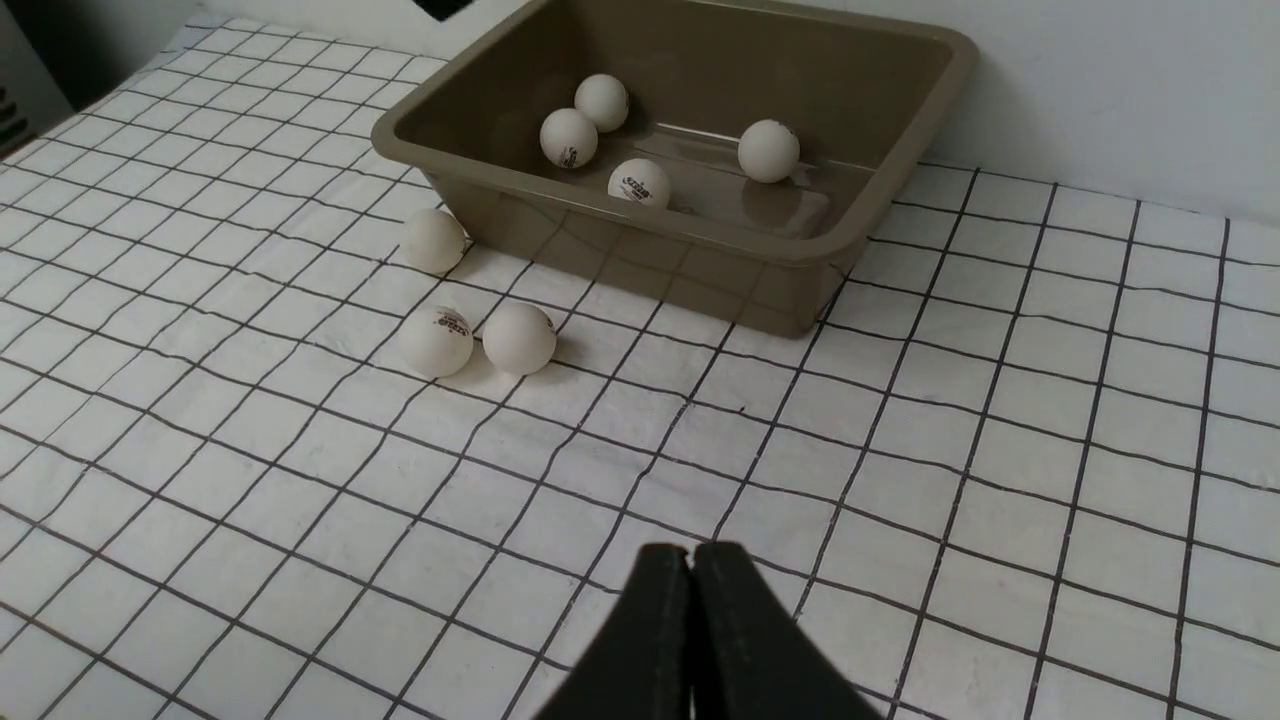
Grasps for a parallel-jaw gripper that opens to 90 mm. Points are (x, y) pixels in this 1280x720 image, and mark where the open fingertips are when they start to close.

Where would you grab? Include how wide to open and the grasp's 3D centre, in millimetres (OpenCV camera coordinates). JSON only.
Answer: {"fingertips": [[396, 395], [484, 319]], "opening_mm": 72, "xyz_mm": [-128, -12, 532]}

